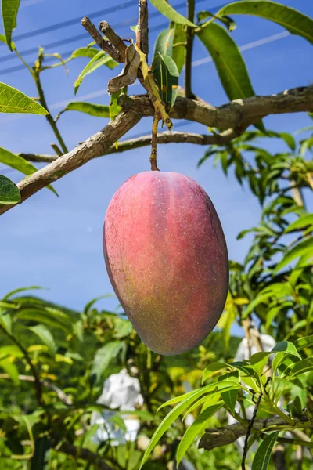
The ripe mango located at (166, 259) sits 47.8 centimeters from the camera.
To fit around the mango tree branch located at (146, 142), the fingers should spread 0.8 centimeters.
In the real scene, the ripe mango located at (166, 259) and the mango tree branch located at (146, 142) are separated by 17.6 centimeters, point to point.
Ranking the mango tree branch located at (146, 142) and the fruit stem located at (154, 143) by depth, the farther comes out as the mango tree branch.
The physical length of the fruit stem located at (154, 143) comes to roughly 3.8 centimeters.
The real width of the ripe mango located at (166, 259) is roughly 7.3 centimeters.
